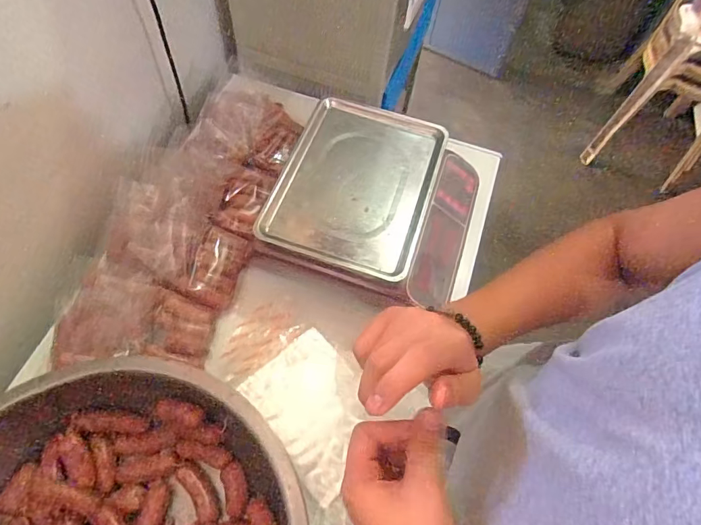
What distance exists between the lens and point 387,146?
2.538ft

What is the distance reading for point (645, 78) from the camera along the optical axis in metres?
1.696

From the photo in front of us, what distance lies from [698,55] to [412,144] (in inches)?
57.59

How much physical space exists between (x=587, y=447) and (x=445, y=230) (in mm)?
558

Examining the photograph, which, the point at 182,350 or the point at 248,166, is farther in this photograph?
the point at 248,166

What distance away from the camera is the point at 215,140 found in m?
0.797

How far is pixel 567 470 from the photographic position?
266mm

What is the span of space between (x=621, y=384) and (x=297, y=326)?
1.669 ft

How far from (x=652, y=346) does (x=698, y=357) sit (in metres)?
0.029

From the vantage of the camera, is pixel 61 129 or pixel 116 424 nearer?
pixel 116 424

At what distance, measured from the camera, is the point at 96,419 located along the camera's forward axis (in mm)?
585

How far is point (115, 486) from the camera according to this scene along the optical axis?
0.575m

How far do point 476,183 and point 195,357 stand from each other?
1.866 ft

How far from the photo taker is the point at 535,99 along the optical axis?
218.1 cm

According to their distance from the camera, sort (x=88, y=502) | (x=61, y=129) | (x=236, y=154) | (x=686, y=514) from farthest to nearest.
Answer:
(x=236, y=154) → (x=61, y=129) → (x=88, y=502) → (x=686, y=514)

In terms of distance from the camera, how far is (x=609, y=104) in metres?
2.124

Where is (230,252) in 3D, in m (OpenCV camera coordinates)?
(-0.198, -0.016, 0.741)

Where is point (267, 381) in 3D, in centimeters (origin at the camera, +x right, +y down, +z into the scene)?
(-12.3, 17.7, 66.6)

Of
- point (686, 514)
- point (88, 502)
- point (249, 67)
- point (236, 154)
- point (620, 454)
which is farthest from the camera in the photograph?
point (249, 67)

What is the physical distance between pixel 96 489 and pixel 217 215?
0.422m

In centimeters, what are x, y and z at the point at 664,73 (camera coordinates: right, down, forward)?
(115.4, -69.3, 164.6)

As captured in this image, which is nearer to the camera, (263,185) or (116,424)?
(116,424)

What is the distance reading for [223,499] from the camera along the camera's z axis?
57.9 cm
